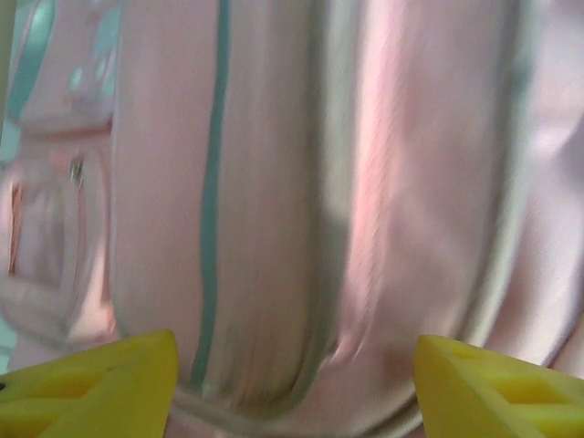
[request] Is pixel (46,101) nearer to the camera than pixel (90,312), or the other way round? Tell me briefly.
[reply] Pixel (90,312), it seems.
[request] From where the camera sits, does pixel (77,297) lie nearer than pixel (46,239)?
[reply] yes
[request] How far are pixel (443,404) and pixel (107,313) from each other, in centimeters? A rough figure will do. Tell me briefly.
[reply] Roughly 18 cm.
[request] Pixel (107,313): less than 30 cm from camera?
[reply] yes
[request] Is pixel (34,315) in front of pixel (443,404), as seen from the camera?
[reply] no
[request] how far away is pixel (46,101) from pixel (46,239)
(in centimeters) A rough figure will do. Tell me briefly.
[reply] About 10 cm, straight-line.
